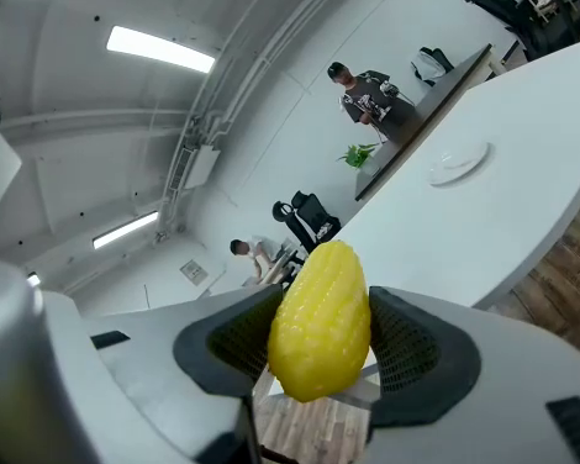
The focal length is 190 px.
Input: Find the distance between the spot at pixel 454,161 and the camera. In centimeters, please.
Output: 27.2 cm, roughly.
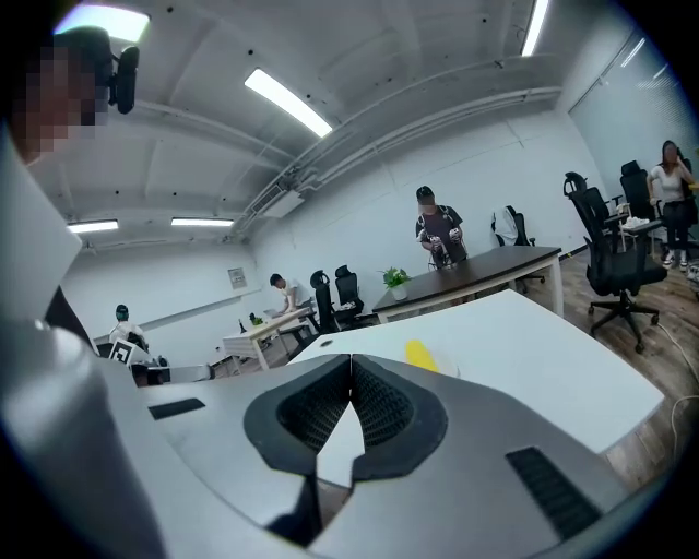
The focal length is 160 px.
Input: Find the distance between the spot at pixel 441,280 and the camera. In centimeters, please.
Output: 109.9 cm, roughly.
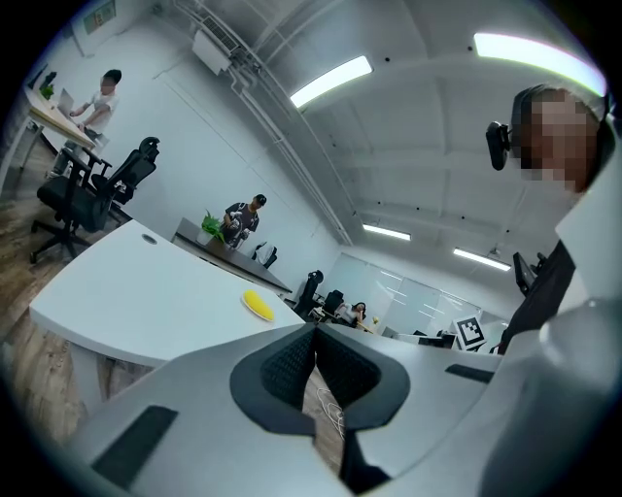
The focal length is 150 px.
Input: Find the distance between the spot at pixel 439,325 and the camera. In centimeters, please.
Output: 260.1 cm, roughly.
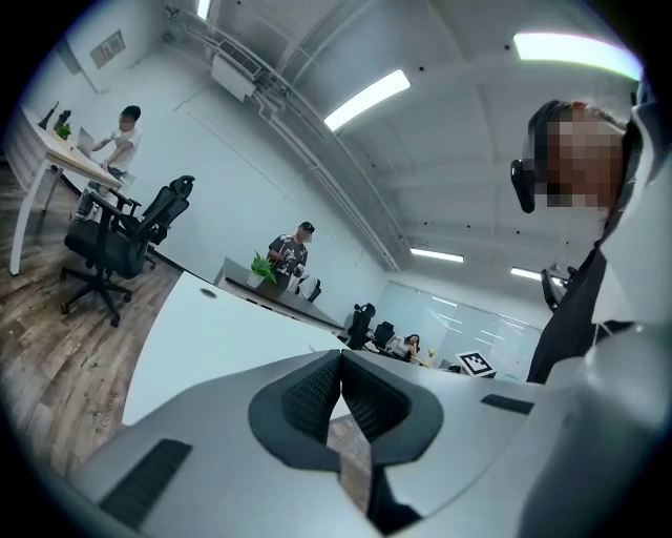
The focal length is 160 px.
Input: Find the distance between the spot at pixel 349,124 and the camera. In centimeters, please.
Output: 236.5 cm, roughly.
